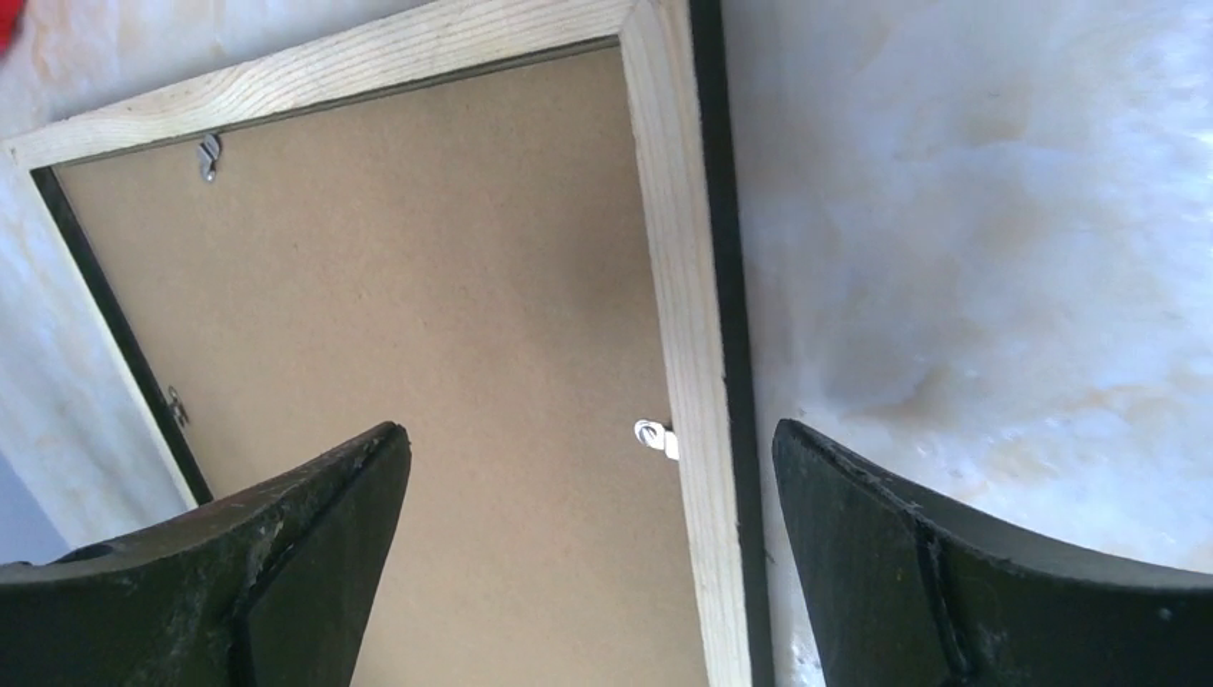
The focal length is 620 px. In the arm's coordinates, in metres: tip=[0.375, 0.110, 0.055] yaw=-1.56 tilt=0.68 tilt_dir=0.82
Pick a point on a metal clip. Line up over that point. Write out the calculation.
Metal clip: pixel (208, 149)
Going straight down, the gripper lands at: (657, 374)
Gap right in the image ≈ -0.193 m
Gap up in the image ≈ 0.051 m
Image right, in the arm's axes = (cos(yaw), sin(yaw)) = (cos(-1.56), sin(-1.56)) = (0.011, -1.000)
Image up, in the arm's axes = (-sin(yaw), cos(yaw)) = (1.000, 0.011)
Move = gap right × image right + gap up × image up = -0.193 × (0.011, -1.000) + 0.051 × (1.000, 0.011) = (0.049, 0.194) m
Goal = tip + move = (0.375, 0.110) + (0.049, 0.194) = (0.424, 0.304) m
Length of the move = √(0.049² + 0.194²) = 0.200 m
Already lined up (within 0.02 m)? 0.200 ≥ 0.02, so no
